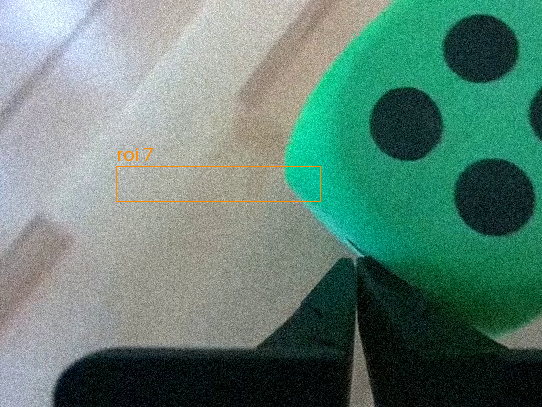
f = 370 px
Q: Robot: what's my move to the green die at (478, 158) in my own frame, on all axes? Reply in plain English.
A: To touch the green die at (478, 158), the robot must shift its gripper 0.025 m right, 0.037 m up and 0.016 m back.
